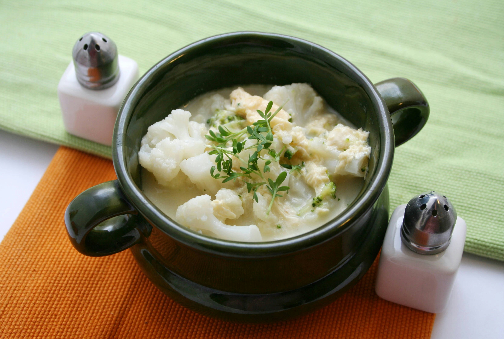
What's the span of the salt shaker at (422, 254) along its longest direction, in cm?
close to 5.2 cm
will need to grip the green cress sprig at (252, 162), how wide is it
Answer in cm.
Something like 3.3 cm.
Determine the distance from the green cress sprig at (252, 162) to the cauliflower floret at (211, 223). Answer in cm.
Approximately 3.3 cm.
I need the width of the salt shaker at (422, 254). Answer in cm.
Roughly 3.5 cm.
How long is the cauliflower floret at (211, 223) in reality, in cm?
close to 3.6 cm
How far should the jaws open to grab the stainless steel shaker cap at (428, 223), in cm?
Something like 2.2 cm.
